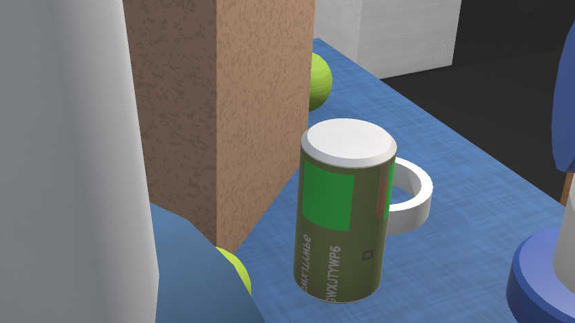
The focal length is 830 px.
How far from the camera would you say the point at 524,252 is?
1.999 feet

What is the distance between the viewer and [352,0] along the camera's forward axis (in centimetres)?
265.3

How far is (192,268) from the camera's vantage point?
29.1cm

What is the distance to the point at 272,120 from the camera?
66.9 cm

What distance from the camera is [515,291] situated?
590 mm

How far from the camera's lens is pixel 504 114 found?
8.536 feet

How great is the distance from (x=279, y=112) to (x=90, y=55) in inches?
18.37

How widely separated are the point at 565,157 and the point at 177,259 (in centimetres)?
31.8

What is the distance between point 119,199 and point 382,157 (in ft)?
1.08

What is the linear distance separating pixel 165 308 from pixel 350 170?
282mm

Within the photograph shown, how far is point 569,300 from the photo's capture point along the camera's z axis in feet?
1.85

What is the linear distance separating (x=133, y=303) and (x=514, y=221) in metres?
0.51

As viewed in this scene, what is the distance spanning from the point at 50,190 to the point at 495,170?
61.9 cm

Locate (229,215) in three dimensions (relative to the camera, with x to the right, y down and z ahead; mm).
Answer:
(-43, 40, 622)

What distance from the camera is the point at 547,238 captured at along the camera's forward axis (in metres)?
0.63

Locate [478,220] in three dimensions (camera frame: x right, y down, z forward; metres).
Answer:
(0.163, 0.050, 0.707)

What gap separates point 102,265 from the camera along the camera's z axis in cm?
23.9

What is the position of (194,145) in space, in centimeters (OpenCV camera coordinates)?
(-6.5, -1.1, 57.5)
